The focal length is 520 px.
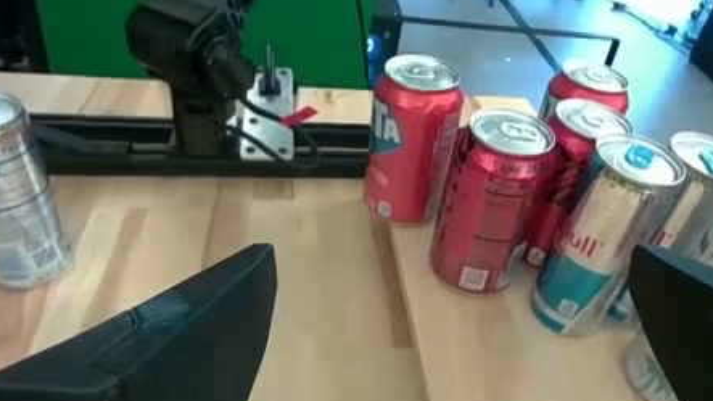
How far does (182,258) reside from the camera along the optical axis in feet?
1.443

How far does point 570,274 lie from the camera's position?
0.314 metres

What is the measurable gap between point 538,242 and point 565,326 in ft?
0.203

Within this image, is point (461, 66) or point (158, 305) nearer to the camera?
point (158, 305)

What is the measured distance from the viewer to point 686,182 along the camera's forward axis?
28.0 centimetres

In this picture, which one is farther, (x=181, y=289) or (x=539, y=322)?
(x=539, y=322)

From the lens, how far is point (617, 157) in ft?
0.916

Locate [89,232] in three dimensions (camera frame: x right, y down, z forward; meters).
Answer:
(-0.217, 0.026, 0.455)

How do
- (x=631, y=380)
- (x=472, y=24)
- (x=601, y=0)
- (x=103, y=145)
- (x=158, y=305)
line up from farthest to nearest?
1. (x=601, y=0)
2. (x=472, y=24)
3. (x=103, y=145)
4. (x=631, y=380)
5. (x=158, y=305)

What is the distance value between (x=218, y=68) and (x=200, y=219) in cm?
13.2

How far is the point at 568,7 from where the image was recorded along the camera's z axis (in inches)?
147.93

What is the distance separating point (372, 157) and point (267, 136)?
172 millimetres

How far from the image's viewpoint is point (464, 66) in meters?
2.781

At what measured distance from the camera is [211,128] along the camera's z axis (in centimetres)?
49.6

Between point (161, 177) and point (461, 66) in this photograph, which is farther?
point (461, 66)

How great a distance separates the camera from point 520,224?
0.330m

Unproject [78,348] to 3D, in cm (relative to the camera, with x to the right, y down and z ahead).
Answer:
(-3.4, 1.8, 6.9)

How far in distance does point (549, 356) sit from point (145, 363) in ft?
1.037

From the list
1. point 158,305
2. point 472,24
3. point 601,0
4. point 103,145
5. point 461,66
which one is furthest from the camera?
point 601,0

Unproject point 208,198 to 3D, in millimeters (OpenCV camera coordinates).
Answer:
(-134, -2, 498)

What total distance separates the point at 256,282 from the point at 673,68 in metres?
3.655

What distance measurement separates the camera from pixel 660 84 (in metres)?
2.824

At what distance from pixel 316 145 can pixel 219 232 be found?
0.134m
